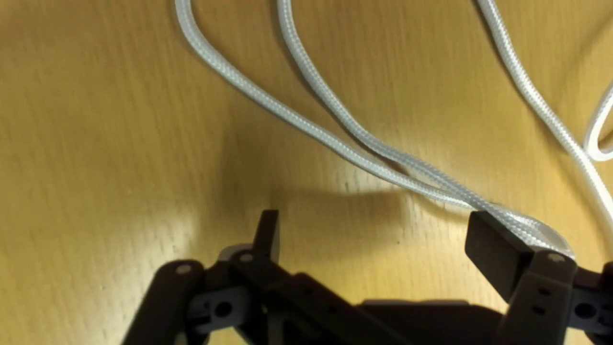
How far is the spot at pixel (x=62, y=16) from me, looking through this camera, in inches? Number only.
5.8
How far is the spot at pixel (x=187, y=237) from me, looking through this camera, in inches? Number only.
6.5
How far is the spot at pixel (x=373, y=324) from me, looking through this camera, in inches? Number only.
3.0
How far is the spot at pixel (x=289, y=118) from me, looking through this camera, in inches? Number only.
6.6
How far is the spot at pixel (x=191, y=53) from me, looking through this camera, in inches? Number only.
6.2
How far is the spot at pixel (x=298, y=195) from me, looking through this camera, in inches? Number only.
6.9
